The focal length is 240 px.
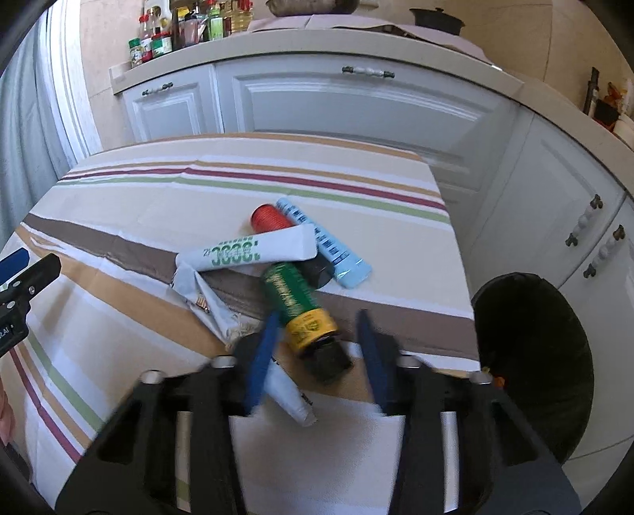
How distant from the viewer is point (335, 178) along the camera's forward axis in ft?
0.798

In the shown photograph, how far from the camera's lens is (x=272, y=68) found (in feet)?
1.511

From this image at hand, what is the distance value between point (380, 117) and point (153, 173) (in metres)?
0.520

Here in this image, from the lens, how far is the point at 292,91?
508 millimetres

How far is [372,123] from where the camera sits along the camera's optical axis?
544 mm

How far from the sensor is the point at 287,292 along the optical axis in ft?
0.415

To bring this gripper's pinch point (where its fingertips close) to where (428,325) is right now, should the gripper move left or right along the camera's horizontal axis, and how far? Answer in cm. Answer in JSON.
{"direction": "right", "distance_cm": 6.7}

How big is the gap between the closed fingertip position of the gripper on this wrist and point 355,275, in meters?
0.041

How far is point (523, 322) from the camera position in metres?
0.273

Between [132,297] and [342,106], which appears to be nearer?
[132,297]

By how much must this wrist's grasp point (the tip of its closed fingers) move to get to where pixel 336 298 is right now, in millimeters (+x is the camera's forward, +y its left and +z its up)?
(19, -10, 11)

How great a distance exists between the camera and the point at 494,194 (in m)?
0.574

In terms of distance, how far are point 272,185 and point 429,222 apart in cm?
15.2

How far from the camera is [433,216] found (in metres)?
0.207

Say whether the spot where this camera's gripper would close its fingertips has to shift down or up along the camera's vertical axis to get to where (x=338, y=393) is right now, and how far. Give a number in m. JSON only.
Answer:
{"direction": "down", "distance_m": 0.034}

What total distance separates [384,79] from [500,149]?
0.379 m

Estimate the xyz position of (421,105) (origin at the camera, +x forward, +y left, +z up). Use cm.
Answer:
(48.1, -25.3, 36.8)

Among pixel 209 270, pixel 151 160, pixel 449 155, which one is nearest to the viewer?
pixel 209 270

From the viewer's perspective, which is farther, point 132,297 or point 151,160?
point 151,160

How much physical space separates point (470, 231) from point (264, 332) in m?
0.842

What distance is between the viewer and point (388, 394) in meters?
0.062

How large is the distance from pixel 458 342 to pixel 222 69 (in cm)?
71.9

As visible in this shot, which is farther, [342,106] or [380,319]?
[342,106]

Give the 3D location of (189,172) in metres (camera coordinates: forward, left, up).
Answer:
(0.253, 0.155, 0.100)

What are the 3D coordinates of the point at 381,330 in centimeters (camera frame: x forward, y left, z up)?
(13.4, -3.7, -4.3)

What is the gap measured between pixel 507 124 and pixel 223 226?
28.07 inches

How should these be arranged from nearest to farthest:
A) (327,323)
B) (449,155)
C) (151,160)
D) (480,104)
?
(327,323), (151,160), (480,104), (449,155)
